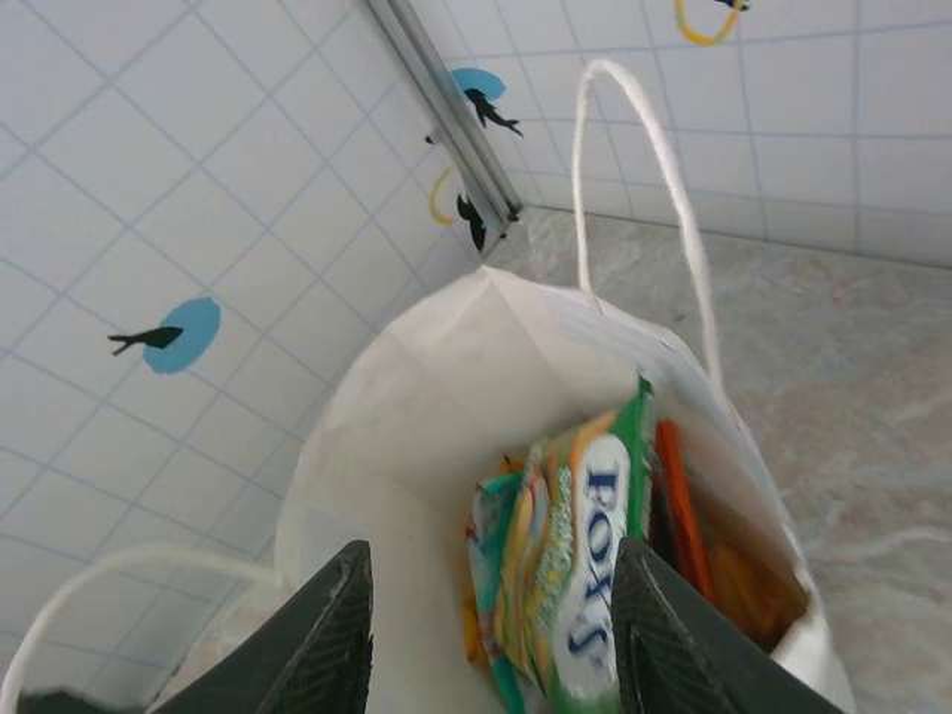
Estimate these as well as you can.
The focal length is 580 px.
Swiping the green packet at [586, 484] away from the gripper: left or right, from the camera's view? Right
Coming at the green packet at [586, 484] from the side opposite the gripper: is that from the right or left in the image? Right
